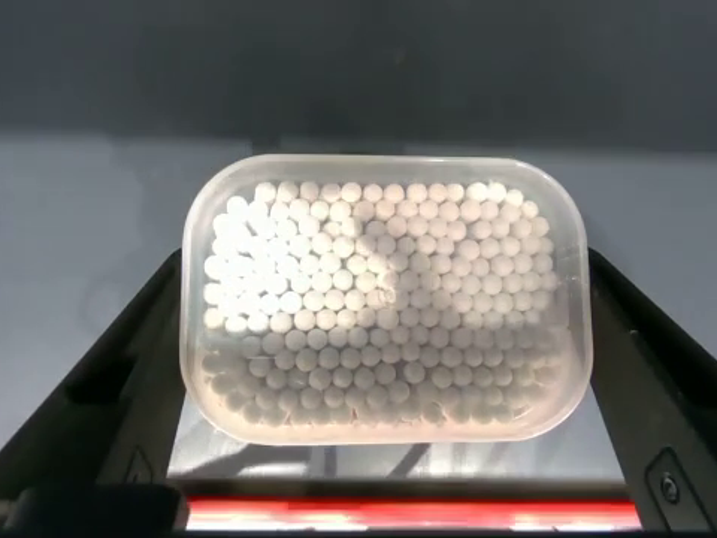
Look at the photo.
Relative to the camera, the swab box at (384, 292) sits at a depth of 0.107 m.
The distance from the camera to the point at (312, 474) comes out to 0.181 m.
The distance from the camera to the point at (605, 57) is 0.223 m.
